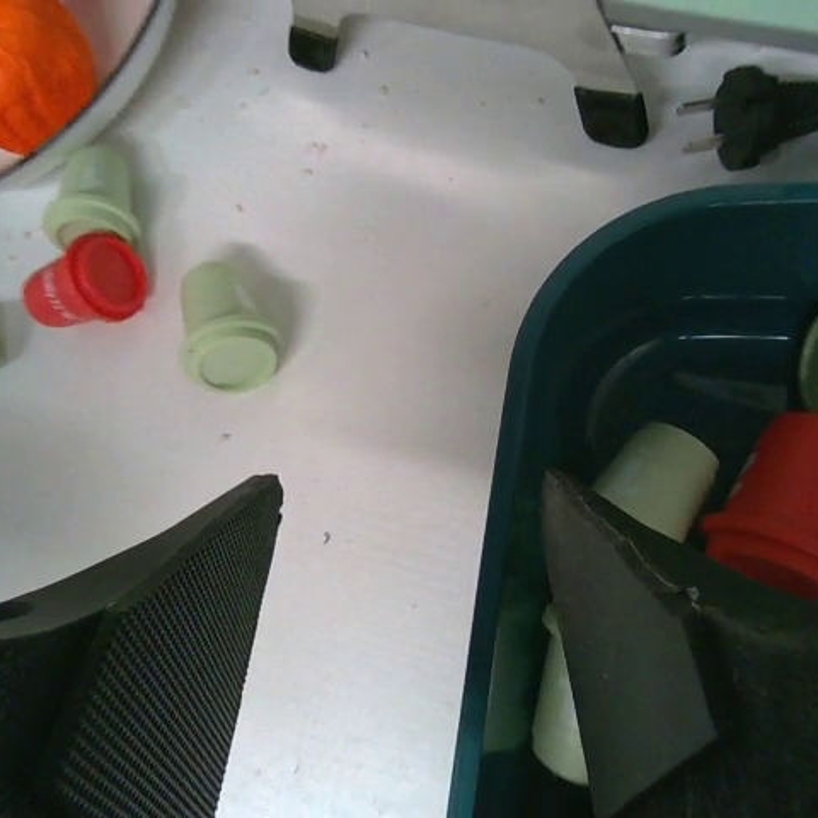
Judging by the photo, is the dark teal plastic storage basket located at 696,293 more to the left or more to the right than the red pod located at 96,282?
Right

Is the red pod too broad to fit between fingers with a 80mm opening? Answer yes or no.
No

